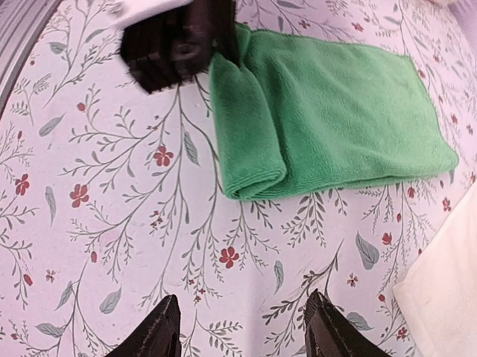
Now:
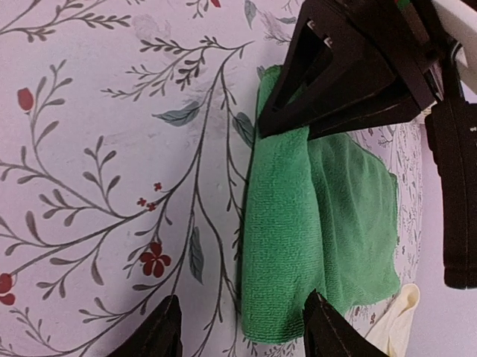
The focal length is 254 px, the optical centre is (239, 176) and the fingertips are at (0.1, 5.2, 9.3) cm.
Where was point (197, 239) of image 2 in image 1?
[188, 138]
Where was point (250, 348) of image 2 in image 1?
[261, 220]
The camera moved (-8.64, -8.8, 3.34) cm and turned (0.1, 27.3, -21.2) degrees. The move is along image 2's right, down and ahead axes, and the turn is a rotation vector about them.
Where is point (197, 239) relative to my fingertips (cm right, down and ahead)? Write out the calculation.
Same point in image 1: (188, 138)
Lens distortion: small
With the camera's turn undone = (188, 138) rotated by (-0.1, -27.3, 21.2) degrees = (63, 84)
Shift in y = 84 - 239 = -155 px
Pixels from centre = 84 - 176 = -92 px
Depth = (focal length * move down - pixels from centre * move ahead) / shift = (254 * (-8.8) - (-92) * 3.34) / (-155) = (-2235.2 - (-307.28)) / (-155) = -1927.92 / (-155) = 12.4 cm
Right of the camera ~ -2.2 cm
Down from the camera ~ 3.2 cm
Offset = (right, down, depth) - fingertips = (-2.2, 3.2, 12.4) - (0.1, 5.2, 9.3) = (-2.3, -2.0, 3.1) cm
Would the fingertips close on that exact spot? no
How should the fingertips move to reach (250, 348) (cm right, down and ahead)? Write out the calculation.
Same point in image 1: (261, 220)
Lens distortion: too large to triangulate
Depth ~ 13.4 cm
Right of the camera ~ 0.6 cm
Down from the camera ~ 10.8 cm
Offset = (right, down, depth) - fingertips = (0.6, 10.8, 13.4) - (0.1, 5.2, 9.3) = (0.5, 5.6, 4.1) cm
Would the fingertips close on that exact spot? no
